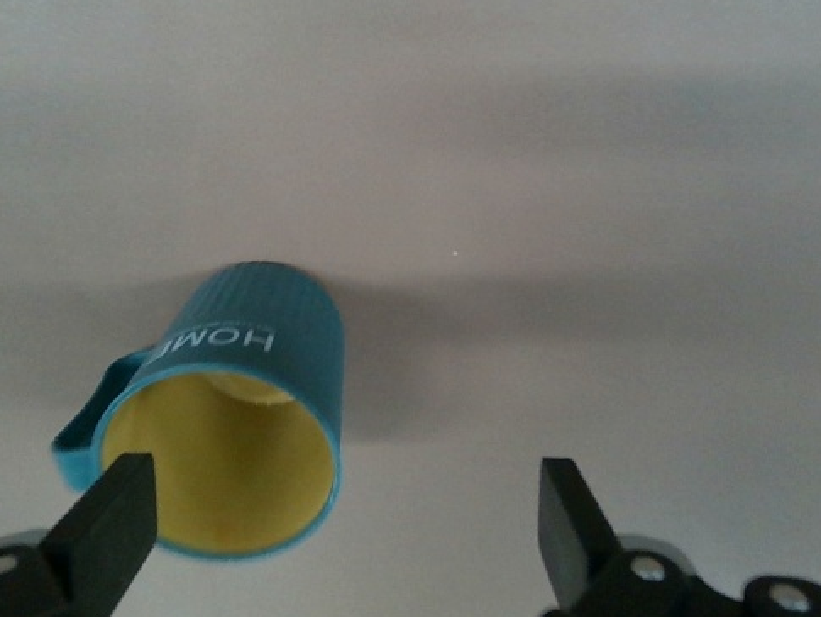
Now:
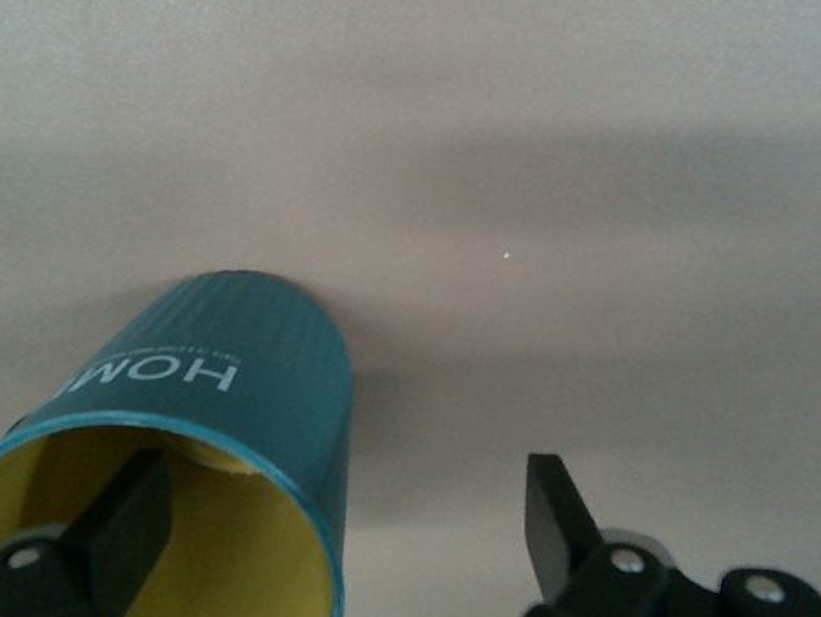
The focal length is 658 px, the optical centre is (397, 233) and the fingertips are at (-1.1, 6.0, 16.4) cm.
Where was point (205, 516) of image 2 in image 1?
[254, 431]
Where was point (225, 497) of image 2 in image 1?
[267, 419]
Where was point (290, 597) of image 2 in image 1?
[304, 478]
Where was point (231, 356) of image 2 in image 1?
[269, 328]
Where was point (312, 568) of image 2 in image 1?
[321, 459]
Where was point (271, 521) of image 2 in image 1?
[295, 433]
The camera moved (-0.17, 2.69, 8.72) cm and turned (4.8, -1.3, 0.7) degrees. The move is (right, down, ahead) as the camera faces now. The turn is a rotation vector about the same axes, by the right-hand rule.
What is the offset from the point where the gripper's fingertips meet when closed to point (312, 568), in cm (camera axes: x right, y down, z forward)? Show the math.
Match in image 1: (321, 459)
Lens distortion: small
Without the rotation = (321, 459) rotated by (-4.8, 1.3, -0.7) degrees = (337, 523)
Parallax in y = 523 − 568 = -45 px
Pixels from centre = 523 − 233 = 290 px
Depth = (focal length × move down − pixels from centre × move ahead) ÷ parallax = (658 × 2.69 − 290 × 8.72) ÷ (-45) = (1770.02 − 2528.8) ÷ (-45) = -758.78 ÷ (-45) = 16.9 cm
Right of the camera = (x − centre x) × depth ÷ focal length = (312 − 397) × 16.9 ÷ 658 = -2.2 cm
Down from the camera = (y − centre y) × depth ÷ focal length = (568 − 233) × 16.9 ÷ 658 = 8.6 cm
Offset = (right, down, depth) − fingertips = (-2.2, 8.6, 16.9) − (-1.1, 6.0, 16.4) = (-1.1, 2.6, 0.5) cm
Between the fingers? no
